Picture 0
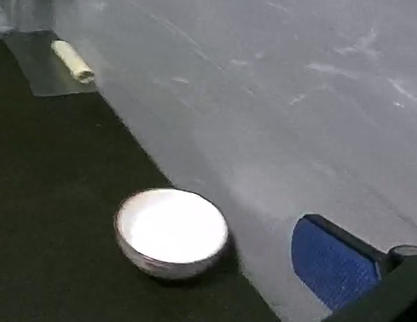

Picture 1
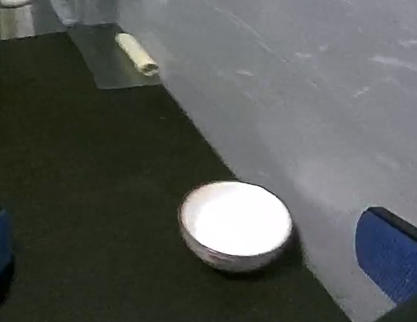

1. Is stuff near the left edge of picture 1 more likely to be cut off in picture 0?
yes
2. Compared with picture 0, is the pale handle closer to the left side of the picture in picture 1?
no
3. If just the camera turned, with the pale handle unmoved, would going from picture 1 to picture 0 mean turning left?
no
